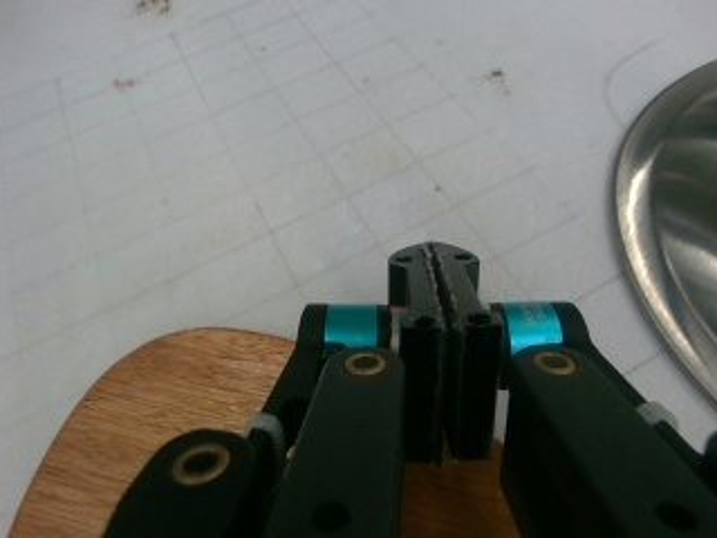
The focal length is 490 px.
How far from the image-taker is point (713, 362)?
97mm

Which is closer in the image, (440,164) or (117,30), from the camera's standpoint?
(440,164)

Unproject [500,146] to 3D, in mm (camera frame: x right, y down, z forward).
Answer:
(42, -36, 142)

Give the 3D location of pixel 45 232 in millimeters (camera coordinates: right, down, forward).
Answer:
(-95, -11, 152)

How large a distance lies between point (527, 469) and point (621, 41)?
15.6 cm

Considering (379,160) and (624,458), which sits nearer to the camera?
(624,458)

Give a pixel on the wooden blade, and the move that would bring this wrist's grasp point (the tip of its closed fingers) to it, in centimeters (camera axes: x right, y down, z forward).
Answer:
(166, 422), offset (-5.4, 2.6, -0.8)

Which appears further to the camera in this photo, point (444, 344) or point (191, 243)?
point (191, 243)

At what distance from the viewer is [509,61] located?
16.2 centimetres

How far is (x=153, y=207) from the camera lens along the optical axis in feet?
0.493

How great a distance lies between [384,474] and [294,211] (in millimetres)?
102

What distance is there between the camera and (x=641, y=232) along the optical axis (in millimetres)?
116

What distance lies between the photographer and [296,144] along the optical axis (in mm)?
156

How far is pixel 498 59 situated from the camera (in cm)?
16.3

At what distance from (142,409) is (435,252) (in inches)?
2.78

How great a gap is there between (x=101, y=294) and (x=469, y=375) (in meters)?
0.107

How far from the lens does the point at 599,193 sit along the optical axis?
5.04 inches

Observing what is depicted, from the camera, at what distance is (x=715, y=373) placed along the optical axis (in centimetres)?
9.6
